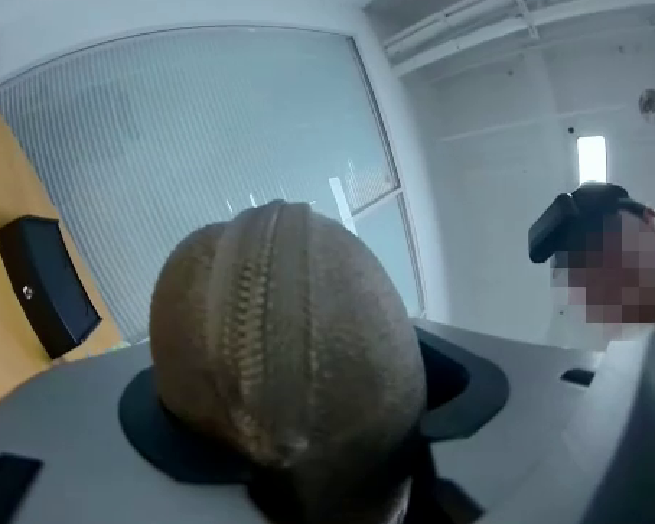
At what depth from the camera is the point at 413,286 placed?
1.712 m

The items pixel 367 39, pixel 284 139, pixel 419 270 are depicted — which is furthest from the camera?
pixel 419 270

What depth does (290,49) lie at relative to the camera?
0.763 meters

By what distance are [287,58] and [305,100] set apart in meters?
0.243

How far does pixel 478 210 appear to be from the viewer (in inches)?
86.25

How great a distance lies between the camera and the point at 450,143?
1.943 meters

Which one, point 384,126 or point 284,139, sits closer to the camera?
point 284,139

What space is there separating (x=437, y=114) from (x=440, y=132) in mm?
183

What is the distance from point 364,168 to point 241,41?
932 mm

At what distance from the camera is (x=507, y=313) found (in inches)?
99.19

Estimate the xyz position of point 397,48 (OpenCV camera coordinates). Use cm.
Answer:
(54.2, -151.4, 107.5)

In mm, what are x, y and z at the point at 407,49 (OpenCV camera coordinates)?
(614, -1493, 1063)

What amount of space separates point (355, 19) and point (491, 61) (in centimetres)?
117.9

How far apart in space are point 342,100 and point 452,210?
1.622 meters

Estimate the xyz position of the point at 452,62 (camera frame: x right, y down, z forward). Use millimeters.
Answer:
(1145, -1678, 1265)

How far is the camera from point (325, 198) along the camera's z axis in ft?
3.438

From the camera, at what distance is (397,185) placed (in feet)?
4.597

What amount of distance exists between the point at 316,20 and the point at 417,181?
1316 mm

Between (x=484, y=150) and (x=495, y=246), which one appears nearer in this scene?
(x=484, y=150)

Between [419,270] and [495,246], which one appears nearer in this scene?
[419,270]

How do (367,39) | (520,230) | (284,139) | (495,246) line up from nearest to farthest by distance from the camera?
(284,139) → (367,39) → (520,230) → (495,246)

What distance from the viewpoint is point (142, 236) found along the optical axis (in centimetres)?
60.7

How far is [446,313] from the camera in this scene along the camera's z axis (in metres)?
2.277
